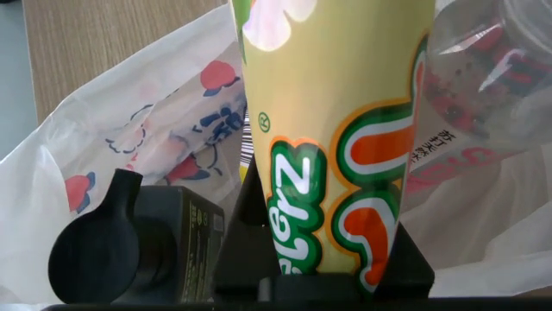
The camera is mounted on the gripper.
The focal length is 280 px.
Could you tell me how far apart pixel (168, 141) and pixel (190, 212) really are? -> 0.112 metres.
Could you tell me how far apart pixel (220, 25) and pixel (207, 80) really are? -> 0.042 metres.
Could you tell me how far apart pixel (200, 128) and pixel (200, 153) really are? -> 0.021 metres.
Is pixel (200, 153) or pixel (207, 80) the nearer one? -> Pixel (207, 80).
Next: pixel (220, 25) or pixel (219, 151), which is closer to the camera? -> Pixel (220, 25).
Depth check: which is nearer the camera, pixel (190, 212) or pixel (168, 141)? -> Pixel (190, 212).
